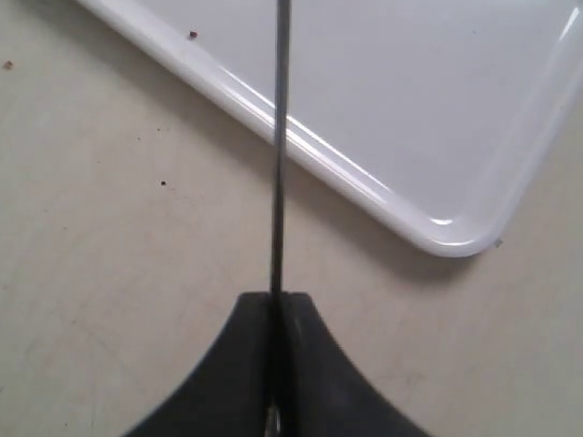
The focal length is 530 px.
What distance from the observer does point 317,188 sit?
0.24 metres

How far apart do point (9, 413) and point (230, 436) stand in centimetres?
17.1

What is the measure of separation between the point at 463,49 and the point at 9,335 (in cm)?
24.0

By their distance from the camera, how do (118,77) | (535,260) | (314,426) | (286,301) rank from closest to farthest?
(314,426) < (286,301) < (118,77) < (535,260)

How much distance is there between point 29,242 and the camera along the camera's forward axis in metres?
0.21

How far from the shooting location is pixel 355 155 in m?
0.24

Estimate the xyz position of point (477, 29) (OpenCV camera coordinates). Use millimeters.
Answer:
(94, -96, 268)

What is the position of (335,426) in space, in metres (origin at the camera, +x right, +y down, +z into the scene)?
(0.006, 0.027, 0.070)

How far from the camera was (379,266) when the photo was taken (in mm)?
238

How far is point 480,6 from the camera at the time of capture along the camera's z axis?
27.0cm

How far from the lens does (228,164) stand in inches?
9.10

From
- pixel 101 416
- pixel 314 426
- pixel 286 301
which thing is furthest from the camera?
pixel 101 416

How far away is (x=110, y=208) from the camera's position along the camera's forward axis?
0.22 m

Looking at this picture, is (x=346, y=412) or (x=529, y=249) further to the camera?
(x=529, y=249)

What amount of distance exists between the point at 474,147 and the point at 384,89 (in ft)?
0.17

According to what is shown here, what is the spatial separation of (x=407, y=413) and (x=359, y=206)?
0.09 metres

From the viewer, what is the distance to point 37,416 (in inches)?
7.92

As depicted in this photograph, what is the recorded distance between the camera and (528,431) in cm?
24.1

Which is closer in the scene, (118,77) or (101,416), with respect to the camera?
(101,416)

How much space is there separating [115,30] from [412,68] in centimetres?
14.0

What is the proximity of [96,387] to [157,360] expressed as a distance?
0.080 feet

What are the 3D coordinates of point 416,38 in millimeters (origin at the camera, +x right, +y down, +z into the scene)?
(61, -89, 260)

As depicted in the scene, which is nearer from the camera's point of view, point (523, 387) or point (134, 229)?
point (134, 229)
